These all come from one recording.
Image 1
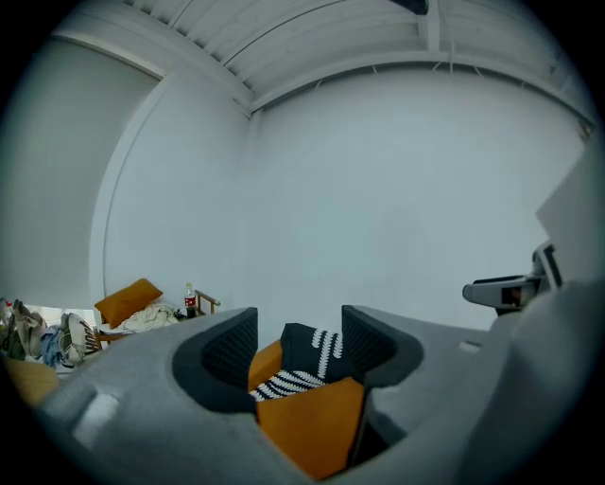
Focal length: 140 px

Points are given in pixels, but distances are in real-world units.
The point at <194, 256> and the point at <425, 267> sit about one hundred forty-six centimetres from each other.
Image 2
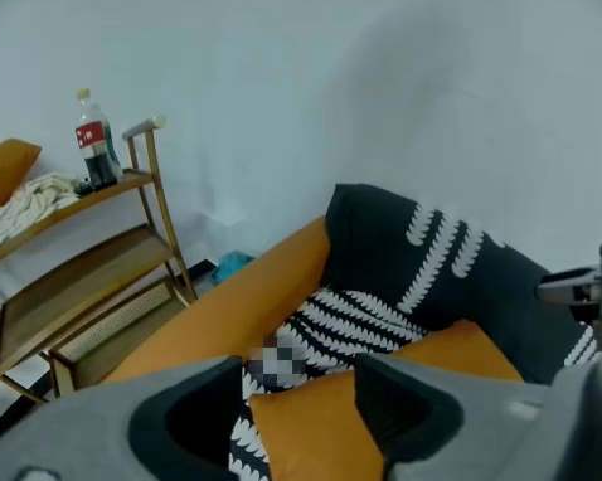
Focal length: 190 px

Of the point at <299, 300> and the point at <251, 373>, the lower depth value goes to the point at <251, 373>.
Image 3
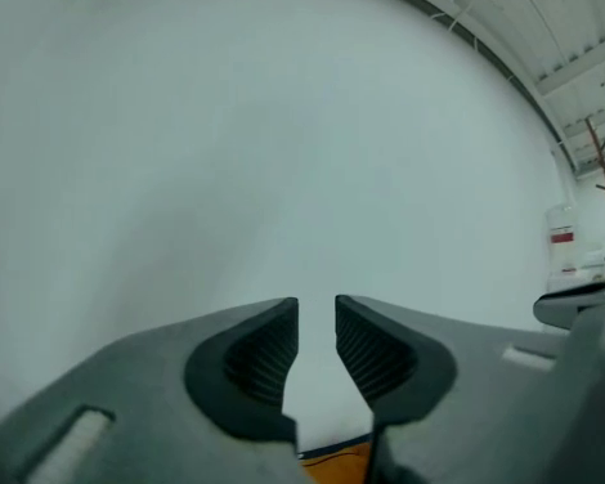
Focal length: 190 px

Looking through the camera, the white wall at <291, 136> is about thirty-nine centimetres away.
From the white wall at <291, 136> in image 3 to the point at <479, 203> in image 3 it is sixty-nine centimetres.
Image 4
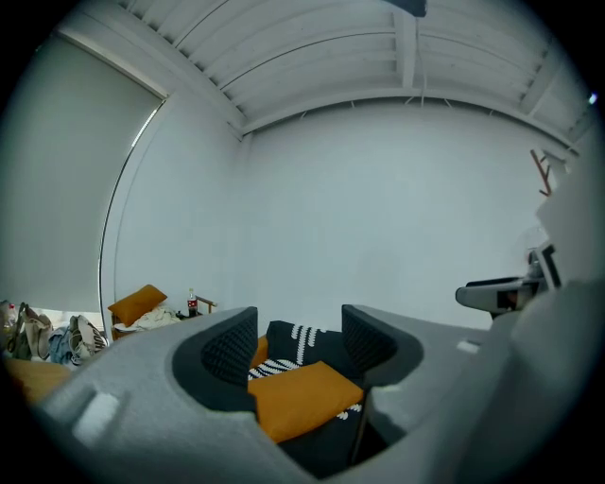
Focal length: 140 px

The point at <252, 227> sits one hundred thirty centimetres from the camera.
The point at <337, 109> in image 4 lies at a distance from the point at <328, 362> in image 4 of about two hundred twenty-seven centimetres.
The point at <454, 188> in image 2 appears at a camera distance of thirty-seven centimetres.
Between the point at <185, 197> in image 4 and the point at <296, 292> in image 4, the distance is one hundred twenty-four centimetres.
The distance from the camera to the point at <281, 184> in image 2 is sixty-three centimetres.
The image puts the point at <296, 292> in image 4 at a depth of one hundred four centimetres.
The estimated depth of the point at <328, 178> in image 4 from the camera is one hundred eleven centimetres.
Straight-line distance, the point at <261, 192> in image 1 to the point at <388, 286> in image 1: one hundred twelve centimetres.
